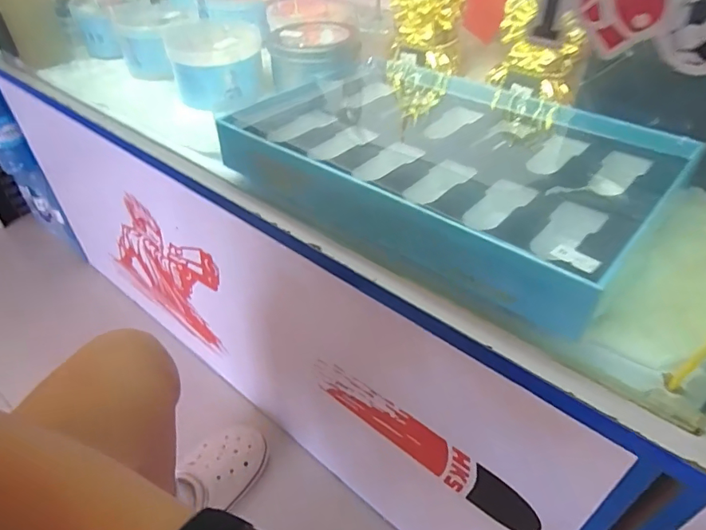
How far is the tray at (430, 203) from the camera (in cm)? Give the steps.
Opposite edges: (215, 120), (645, 234)
Actual span: about 33.8 cm
Apparent span = sqrt((645 - 215)^2 + (234 - 120)^2) = 445 px
Focal length: about 490 px
Distance = focal length * actual span / apparent span = 490 * 33.8 / 445 = 37.2 cm
